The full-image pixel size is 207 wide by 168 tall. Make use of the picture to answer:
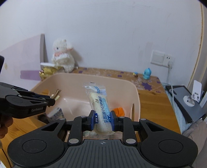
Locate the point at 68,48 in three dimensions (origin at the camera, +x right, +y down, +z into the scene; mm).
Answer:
(-208, -262, 522)

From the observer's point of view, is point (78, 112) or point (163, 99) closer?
point (78, 112)

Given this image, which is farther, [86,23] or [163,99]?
[86,23]

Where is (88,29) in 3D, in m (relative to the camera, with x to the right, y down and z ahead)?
(-0.087, -0.390, 0.512)

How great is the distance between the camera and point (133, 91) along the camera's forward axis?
26.8 cm

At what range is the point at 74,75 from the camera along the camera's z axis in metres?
0.322

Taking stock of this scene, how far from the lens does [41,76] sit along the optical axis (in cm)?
49.9

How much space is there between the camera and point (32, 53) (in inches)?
23.33

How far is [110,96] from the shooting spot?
33.4cm

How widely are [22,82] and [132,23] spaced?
1106 millimetres

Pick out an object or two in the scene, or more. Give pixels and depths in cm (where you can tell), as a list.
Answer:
- wrapped bread snack [99, 103]: 15.1 cm
- white stand [186, 101]

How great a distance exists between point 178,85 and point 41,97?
796mm

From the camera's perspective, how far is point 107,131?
0.406 feet

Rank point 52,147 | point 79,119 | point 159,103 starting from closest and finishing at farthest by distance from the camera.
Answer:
1. point 52,147
2. point 79,119
3. point 159,103

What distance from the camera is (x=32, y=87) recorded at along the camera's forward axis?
2.441ft

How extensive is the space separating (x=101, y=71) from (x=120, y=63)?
134 mm

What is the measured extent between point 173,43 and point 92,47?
1.761 ft
